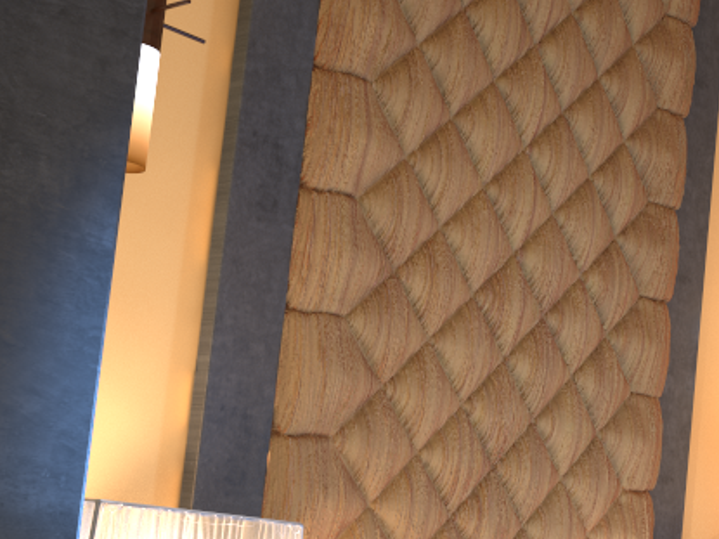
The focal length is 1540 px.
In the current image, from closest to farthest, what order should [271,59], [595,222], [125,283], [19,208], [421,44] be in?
[19,208]
[125,283]
[271,59]
[421,44]
[595,222]

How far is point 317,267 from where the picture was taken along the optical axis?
366 cm

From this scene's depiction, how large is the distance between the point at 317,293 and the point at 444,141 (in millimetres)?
599

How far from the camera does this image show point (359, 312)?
3767mm

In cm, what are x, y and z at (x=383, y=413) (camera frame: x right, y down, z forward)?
(6, 35, 378)

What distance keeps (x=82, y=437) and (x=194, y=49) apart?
187 centimetres

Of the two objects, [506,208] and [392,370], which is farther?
[506,208]

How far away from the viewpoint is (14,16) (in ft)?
5.97

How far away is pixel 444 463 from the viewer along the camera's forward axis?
391 cm

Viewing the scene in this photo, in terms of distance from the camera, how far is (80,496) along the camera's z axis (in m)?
1.83

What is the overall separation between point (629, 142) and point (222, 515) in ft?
7.27

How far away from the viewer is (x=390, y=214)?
3.83m

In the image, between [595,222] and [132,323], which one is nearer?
[132,323]

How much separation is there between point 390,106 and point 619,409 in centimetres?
122

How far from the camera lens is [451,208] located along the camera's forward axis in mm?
3998

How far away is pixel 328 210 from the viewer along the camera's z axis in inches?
146

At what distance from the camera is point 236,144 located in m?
3.57

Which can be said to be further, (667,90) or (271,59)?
(667,90)

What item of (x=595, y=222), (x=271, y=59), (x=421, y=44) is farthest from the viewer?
(x=595, y=222)

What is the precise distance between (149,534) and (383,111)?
5.00 feet

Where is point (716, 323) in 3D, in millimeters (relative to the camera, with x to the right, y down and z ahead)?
(1170, 171, 4970)

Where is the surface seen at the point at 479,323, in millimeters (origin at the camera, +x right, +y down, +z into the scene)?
(313, 140, 4036)

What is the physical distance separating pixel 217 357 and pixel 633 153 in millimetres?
1666
